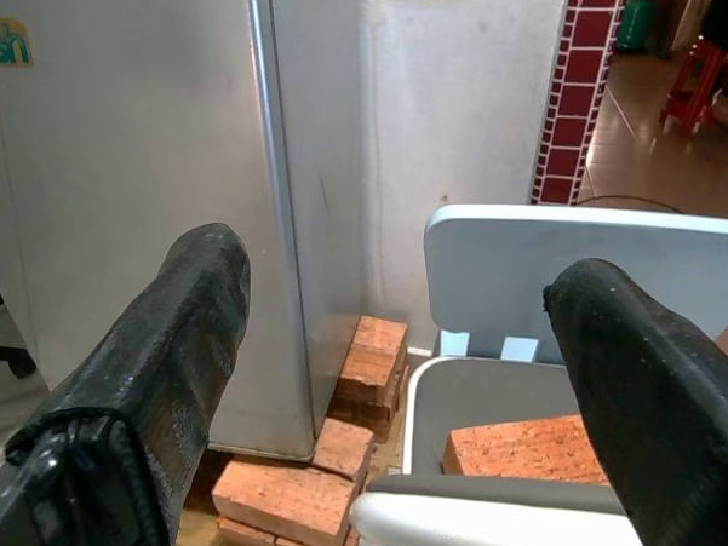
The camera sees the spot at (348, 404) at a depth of 38.3 inches.
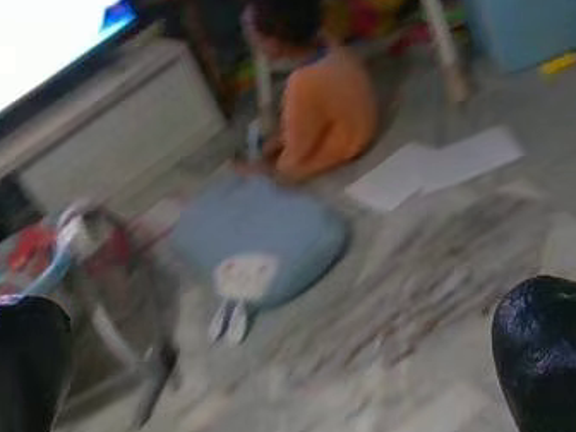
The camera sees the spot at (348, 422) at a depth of 42.0 inches.
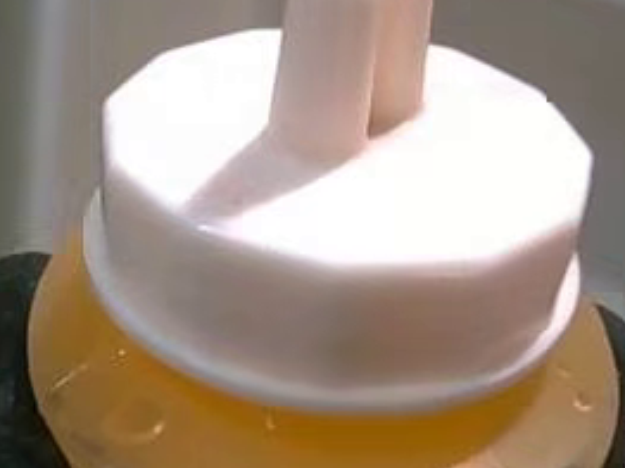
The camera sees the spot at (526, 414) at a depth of 2.6 inches.
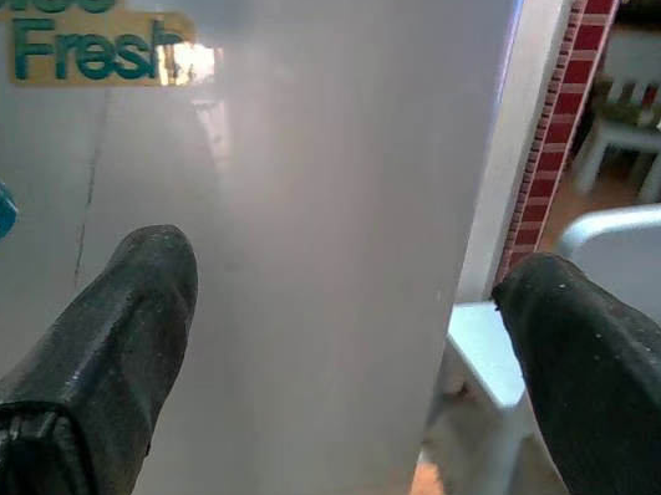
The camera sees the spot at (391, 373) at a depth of 21.1 inches.
